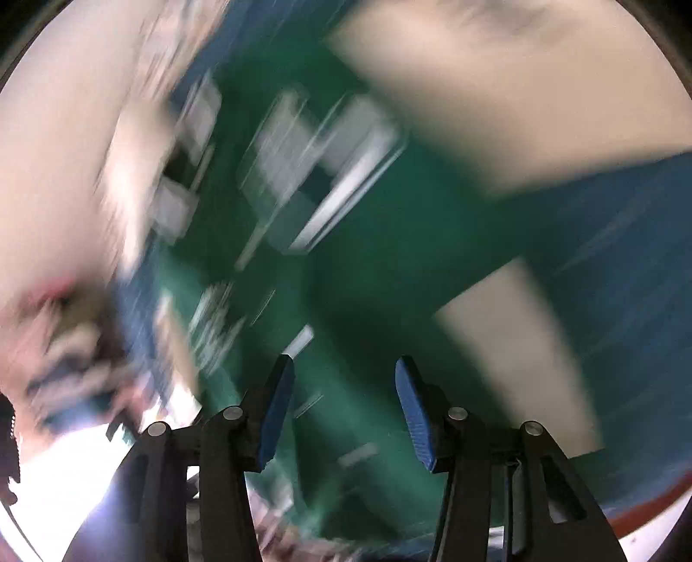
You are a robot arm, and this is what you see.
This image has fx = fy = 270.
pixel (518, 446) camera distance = 5.9cm
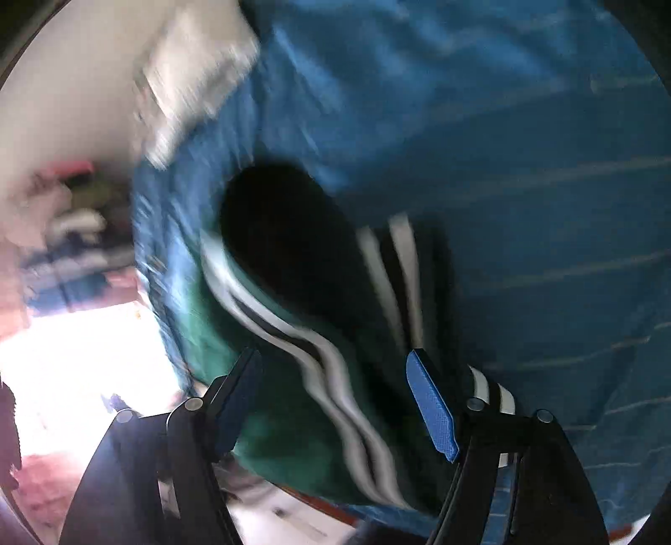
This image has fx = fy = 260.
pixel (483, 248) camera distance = 16.2cm
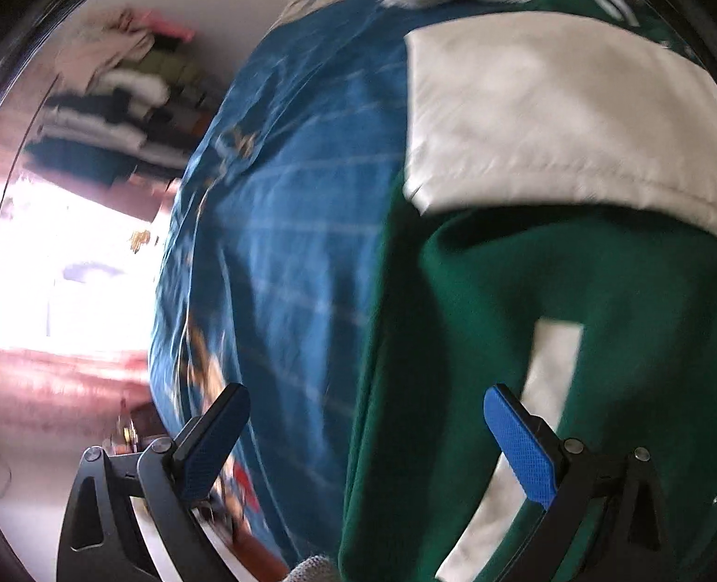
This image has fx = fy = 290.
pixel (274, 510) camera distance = 20.8cm
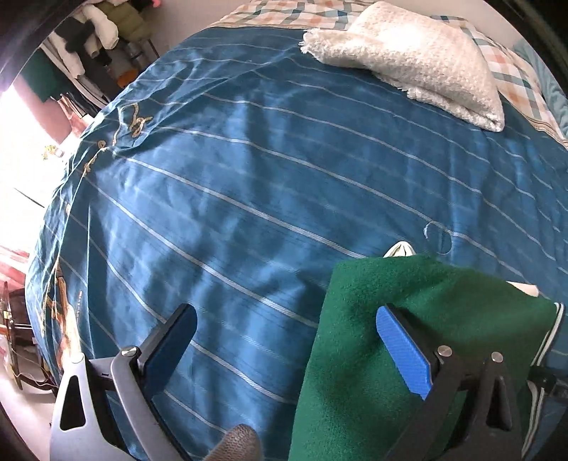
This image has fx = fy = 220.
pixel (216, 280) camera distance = 17.6cm
